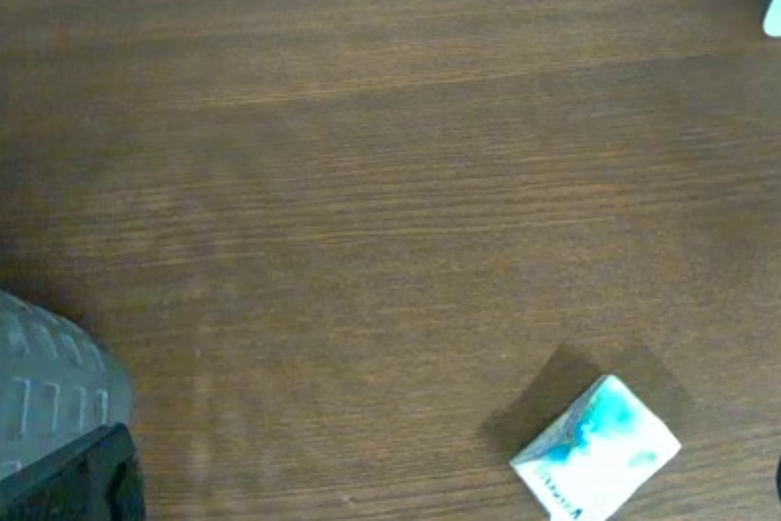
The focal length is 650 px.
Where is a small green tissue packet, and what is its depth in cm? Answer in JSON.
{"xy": [607, 443], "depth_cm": 33.5}
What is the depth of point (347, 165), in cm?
42.7
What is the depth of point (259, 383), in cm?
39.0
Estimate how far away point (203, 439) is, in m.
0.382
